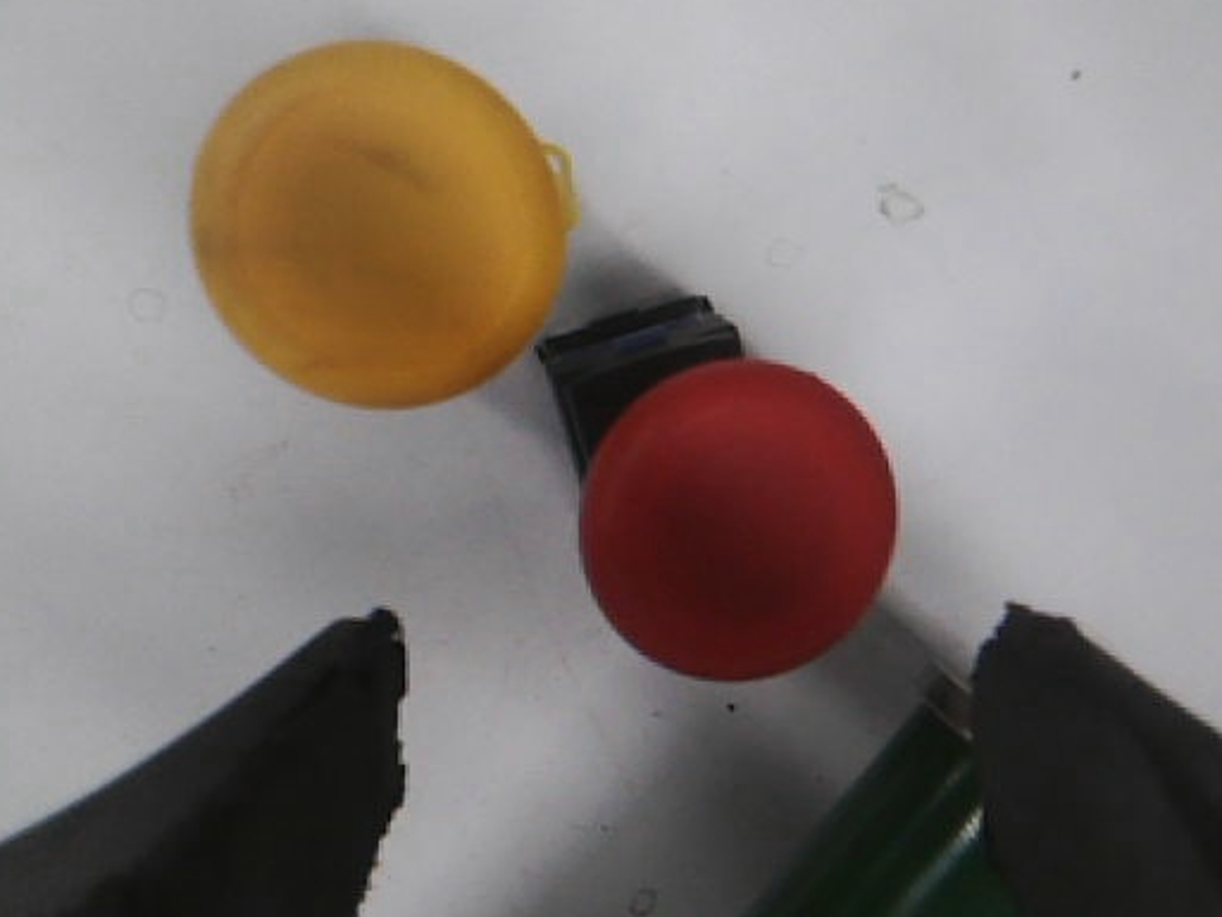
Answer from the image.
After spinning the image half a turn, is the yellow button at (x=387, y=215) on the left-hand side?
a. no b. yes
a.

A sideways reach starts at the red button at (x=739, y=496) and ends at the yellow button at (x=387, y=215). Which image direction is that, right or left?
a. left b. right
a.

